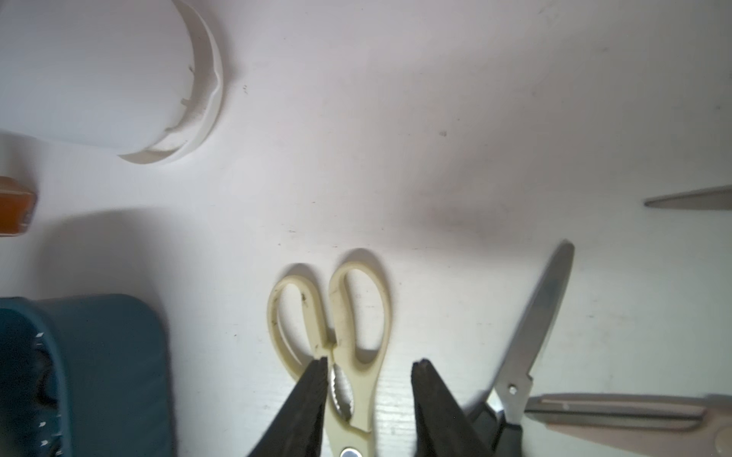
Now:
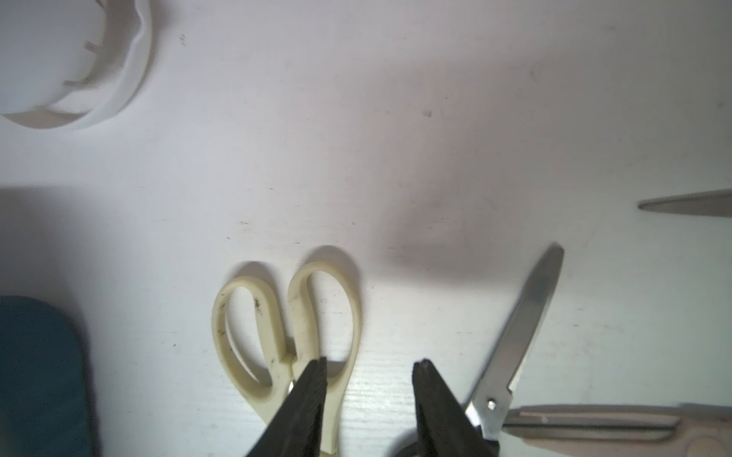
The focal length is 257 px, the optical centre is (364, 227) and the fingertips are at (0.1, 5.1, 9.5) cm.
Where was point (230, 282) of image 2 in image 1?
[281, 280]
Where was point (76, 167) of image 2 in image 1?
[165, 192]
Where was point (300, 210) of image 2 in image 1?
[338, 218]
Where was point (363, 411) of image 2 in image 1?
[395, 396]
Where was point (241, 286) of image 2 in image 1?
[290, 283]
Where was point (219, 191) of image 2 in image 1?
[272, 206]
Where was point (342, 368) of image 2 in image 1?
[375, 355]
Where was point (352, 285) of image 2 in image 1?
[383, 282]
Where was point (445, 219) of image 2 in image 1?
[462, 221]
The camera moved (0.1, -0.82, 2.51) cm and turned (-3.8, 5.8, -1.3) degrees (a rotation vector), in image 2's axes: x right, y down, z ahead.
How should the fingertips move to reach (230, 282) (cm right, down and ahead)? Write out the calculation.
Same point in image 1: (281, 280)
Lens distortion: small
Without the rotation = (281, 280) rotated by (3.8, -5.8, 1.3) degrees = (251, 262)
Disparity in x = 251 − 230 = 21 px
Pixels from centre = 251 − 364 = -113 px
Depth = (focal length × move right − pixels from centre × move ahead) ÷ disparity = (257 × 0.1 − (-113) × 2.51) ÷ 21 = (25.7 − (-283.63)) ÷ 21 = 309.33 ÷ 21 = 14.7 cm
Right of the camera ≈ -7.6 cm
Down from the camera ≈ 3.0 cm
Offset = (right, down, depth) − fingertips = (-7.6, 3.0, 14.7) − (0.1, 5.1, 9.5) = (-7.7, -2.1, 5.2) cm
Would the fingertips close on that exact spot? no
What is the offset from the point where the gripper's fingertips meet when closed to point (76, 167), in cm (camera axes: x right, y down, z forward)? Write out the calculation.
Same point in image 1: (165, 192)
Lens distortion: small
Without the rotation = (165, 192) rotated by (3.8, -5.8, 1.3) degrees = (118, 165)
Disparity in x = 118 − 76 = 42 px
Pixels from centre = 118 − 364 = -246 px
Depth = (focal length × move right − pixels from centre × move ahead) ÷ disparity = (257 × 0.1 − (-246) × 2.51) ÷ 42 = (25.7 − (-617.46)) ÷ 42 = 643.16 ÷ 42 = 15.3 cm
Right of the camera ≈ -17.3 cm
Down from the camera ≈ -3.3 cm
Offset = (right, down, depth) − fingertips = (-17.3, -3.3, 15.3) − (0.1, 5.1, 9.5) = (-17.4, -8.4, 5.8) cm
Would the fingertips close on that exact spot? no
